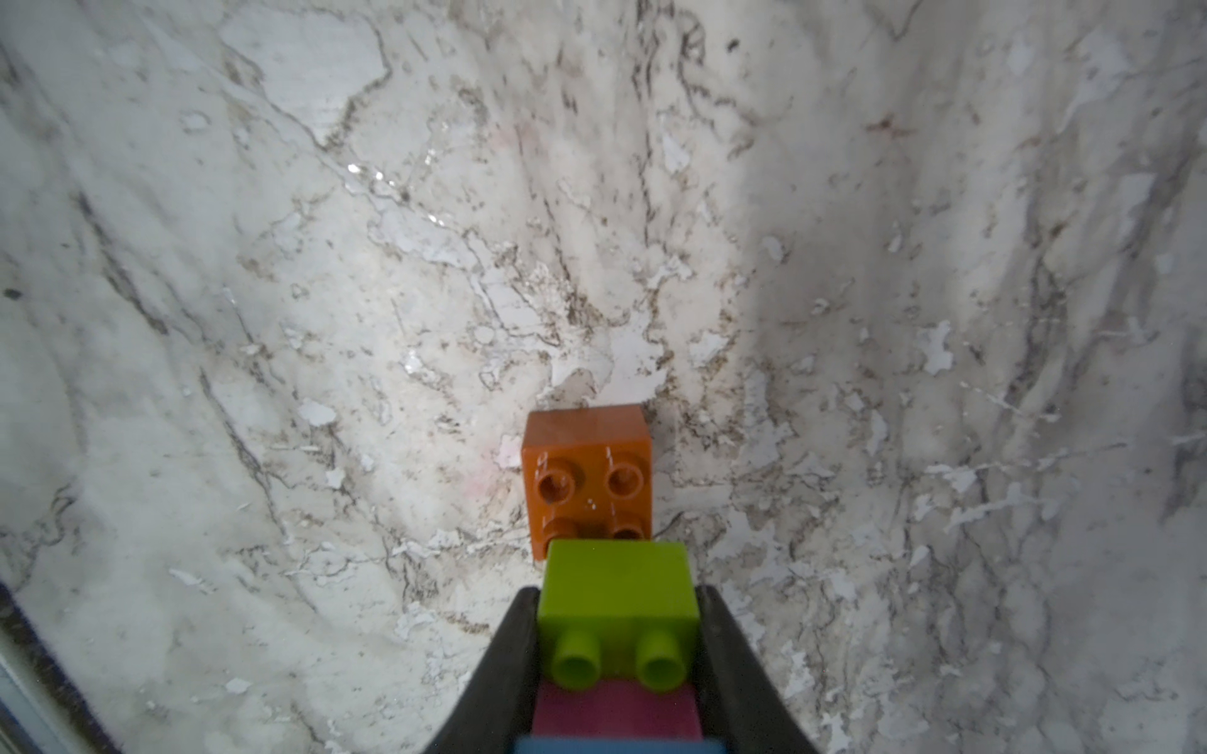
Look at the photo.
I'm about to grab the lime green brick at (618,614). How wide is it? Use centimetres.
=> Maybe 3.1 cm.
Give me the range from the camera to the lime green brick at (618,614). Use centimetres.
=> I'd say 8.1 cm.
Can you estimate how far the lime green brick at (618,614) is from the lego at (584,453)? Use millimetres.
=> Just about 34 mm.
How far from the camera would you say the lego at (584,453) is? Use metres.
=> It's 0.102 m away.
